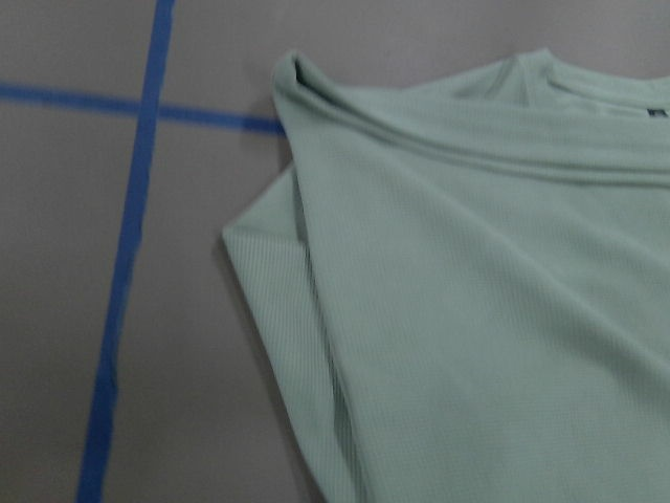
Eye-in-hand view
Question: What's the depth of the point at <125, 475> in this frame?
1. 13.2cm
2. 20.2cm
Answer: 2

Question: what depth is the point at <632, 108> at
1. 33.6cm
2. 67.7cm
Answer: 1

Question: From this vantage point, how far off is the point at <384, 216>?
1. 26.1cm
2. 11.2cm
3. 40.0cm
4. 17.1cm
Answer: 1

